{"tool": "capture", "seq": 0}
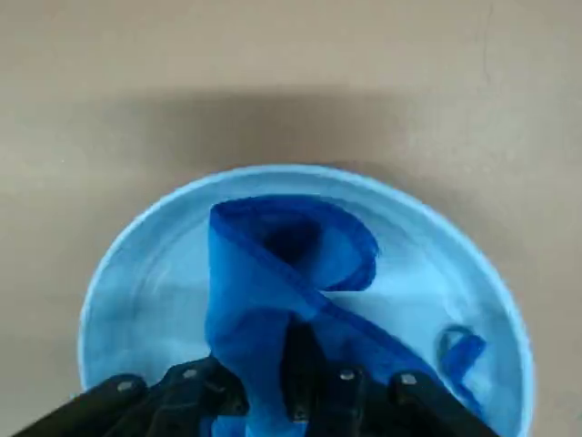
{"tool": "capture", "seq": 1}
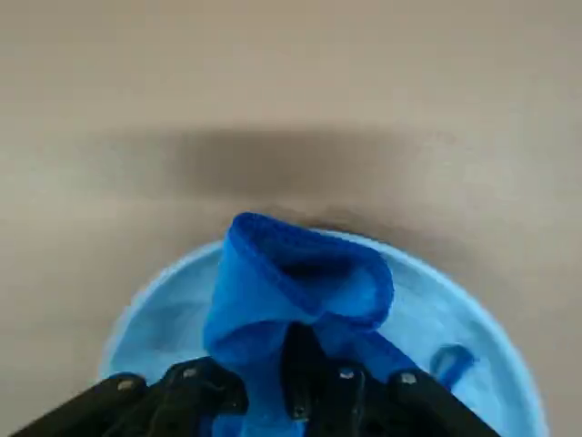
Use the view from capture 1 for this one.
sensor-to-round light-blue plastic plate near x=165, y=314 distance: 16.9 cm.
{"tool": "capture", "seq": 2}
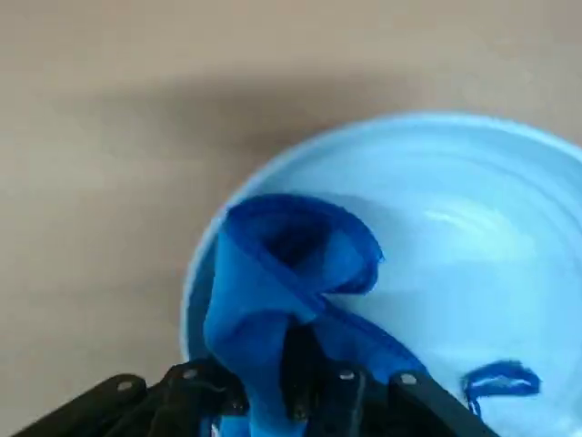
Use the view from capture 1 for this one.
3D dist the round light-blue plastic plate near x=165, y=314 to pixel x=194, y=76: 11.3 cm.
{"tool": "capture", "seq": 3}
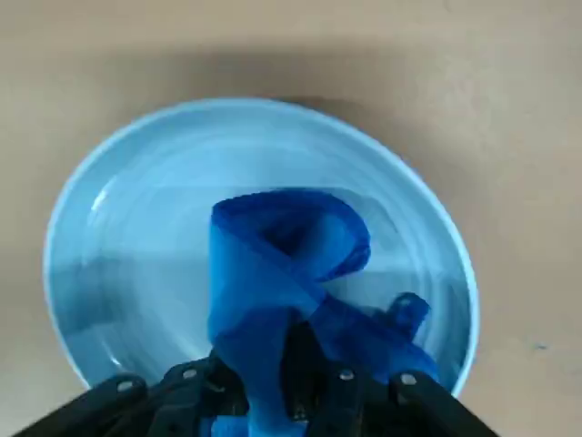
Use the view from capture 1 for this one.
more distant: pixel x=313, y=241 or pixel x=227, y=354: Pixel x=313, y=241.
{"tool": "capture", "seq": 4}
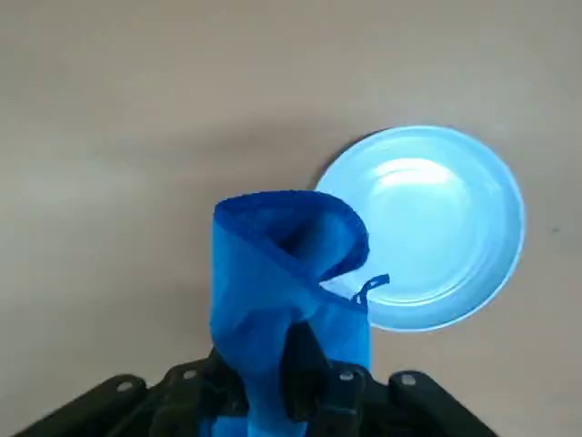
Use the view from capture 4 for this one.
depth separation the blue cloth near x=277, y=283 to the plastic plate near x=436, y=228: 21.1 cm.
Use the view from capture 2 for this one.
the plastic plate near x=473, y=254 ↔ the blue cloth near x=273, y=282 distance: 8.5 cm.
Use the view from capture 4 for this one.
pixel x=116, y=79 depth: 34.2 cm.
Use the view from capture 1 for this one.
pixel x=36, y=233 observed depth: 18.6 cm.
